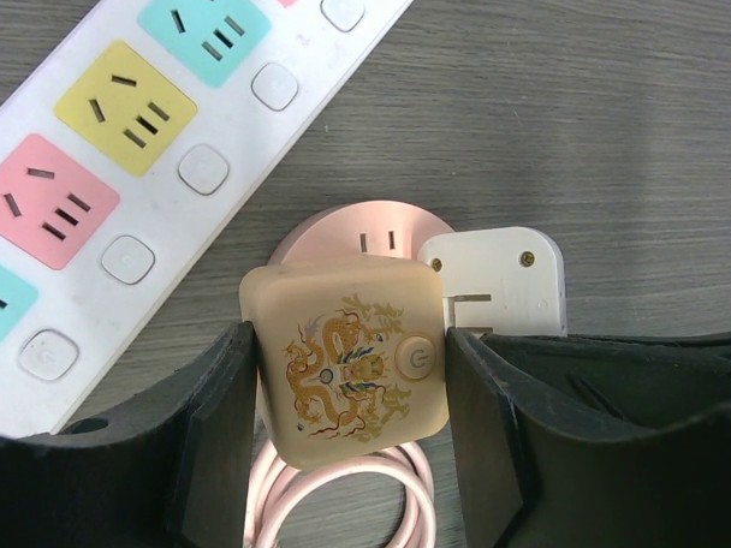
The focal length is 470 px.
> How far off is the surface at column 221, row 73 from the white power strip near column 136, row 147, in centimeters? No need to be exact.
Roughly 4 centimeters
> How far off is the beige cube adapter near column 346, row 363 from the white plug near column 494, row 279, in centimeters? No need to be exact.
Roughly 8 centimeters
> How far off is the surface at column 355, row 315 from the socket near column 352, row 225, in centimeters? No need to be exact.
Roughly 7 centimeters
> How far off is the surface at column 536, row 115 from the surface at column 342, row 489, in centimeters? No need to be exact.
Roughly 22 centimeters
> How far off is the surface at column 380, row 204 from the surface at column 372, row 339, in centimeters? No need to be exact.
Roughly 8 centimeters
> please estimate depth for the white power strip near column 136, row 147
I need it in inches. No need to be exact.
Roughly 6 inches
